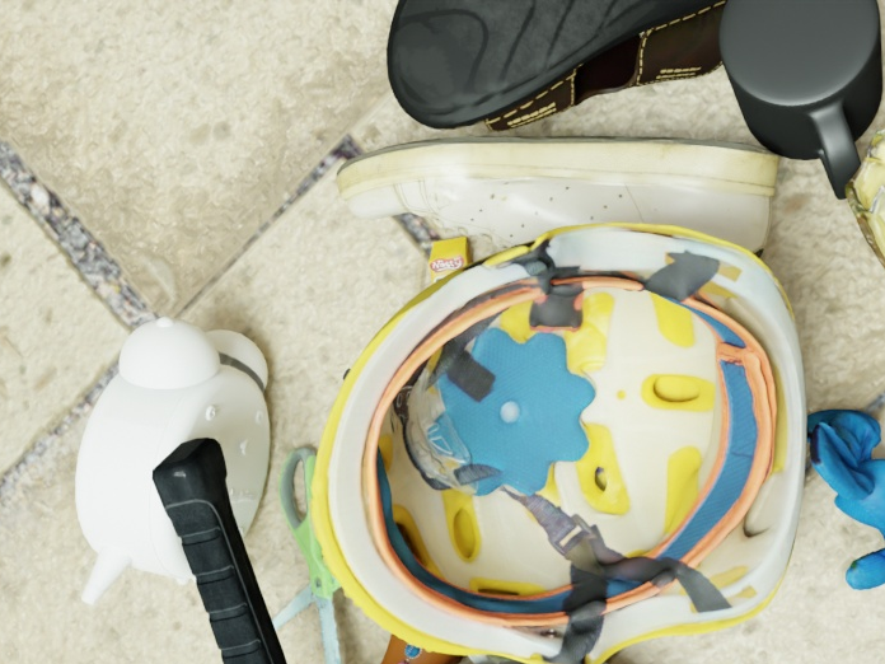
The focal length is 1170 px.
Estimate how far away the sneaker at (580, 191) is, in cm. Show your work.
Edges: (337, 191), (776, 191)
Physical size across the view ≈ 24.5 cm
Size in pixels = 776 − 337 = 439 px
Depth = focal length × physical size ÷ size in pixels = 1170 × 24.5 ÷ 439 = 65.3 cm
